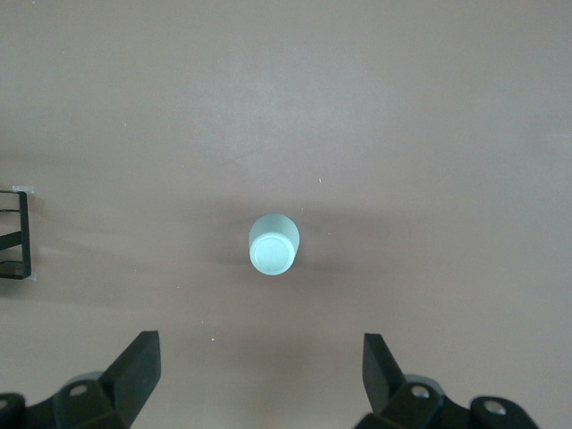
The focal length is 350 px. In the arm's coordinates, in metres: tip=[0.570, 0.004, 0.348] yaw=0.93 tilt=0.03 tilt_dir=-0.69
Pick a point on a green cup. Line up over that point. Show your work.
Green cup: at (274, 244)
Going straight down, the gripper lands at: (277, 232)
Gap right in the image ≈ -0.003 m
Gap up in the image ≈ -0.014 m
Image right, in the arm's axes = (cos(yaw), sin(yaw)) = (cos(0.93), sin(0.93)) = (0.598, 0.802)
Image up, in the arm's axes = (-sin(yaw), cos(yaw)) = (-0.802, 0.598)
Move = gap right × image right + gap up × image up = -0.003 × (0.598, 0.802) + (-0.014) × (-0.802, 0.598) = (0.009, -0.011) m
Target = tip + move = (0.570, 0.004) + (0.009, -0.011) = (0.579, -0.007) m
Length of the move = √(0.009² + (-0.011)²) = 0.014 m
Lined up already (within 0.02 m)? 0.014 < 0.02, so yes
